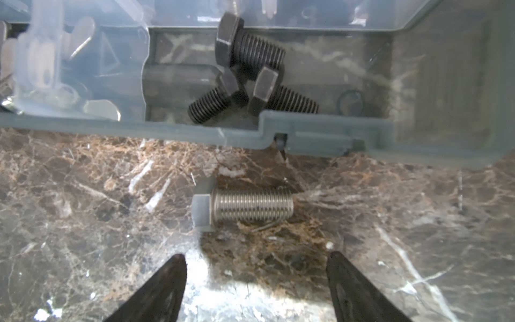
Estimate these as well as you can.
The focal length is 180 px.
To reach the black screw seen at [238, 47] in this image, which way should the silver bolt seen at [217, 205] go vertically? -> up
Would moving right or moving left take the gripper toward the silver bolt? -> left
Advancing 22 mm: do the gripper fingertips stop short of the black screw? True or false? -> True
